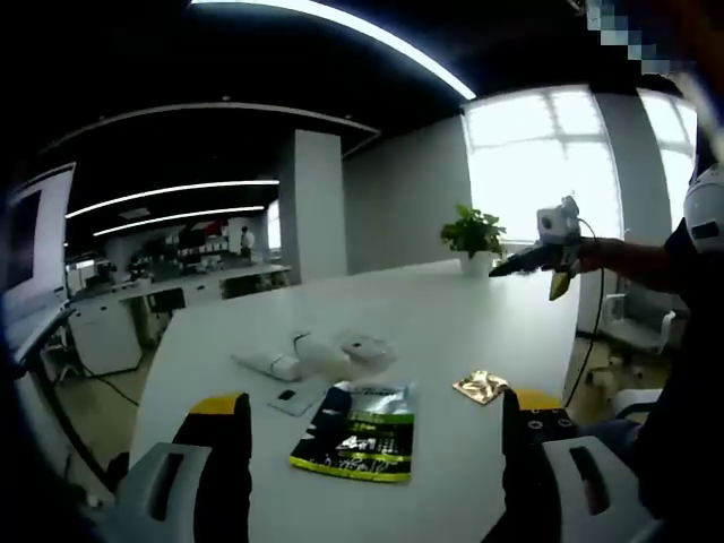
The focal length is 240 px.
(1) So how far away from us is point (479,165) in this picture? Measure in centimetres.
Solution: About 226.1 centimeters.
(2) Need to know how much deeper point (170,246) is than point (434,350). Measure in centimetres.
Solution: About 329.4 centimeters.
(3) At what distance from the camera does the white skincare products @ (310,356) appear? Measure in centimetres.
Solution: About 36.3 centimeters.
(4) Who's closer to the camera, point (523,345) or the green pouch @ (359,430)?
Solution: The green pouch @ (359,430).
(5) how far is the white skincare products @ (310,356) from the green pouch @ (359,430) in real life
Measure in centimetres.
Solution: About 16.7 centimeters.
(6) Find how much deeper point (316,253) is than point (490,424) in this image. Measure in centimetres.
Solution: About 277.3 centimeters.
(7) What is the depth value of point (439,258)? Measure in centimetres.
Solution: About 286.3 centimeters.
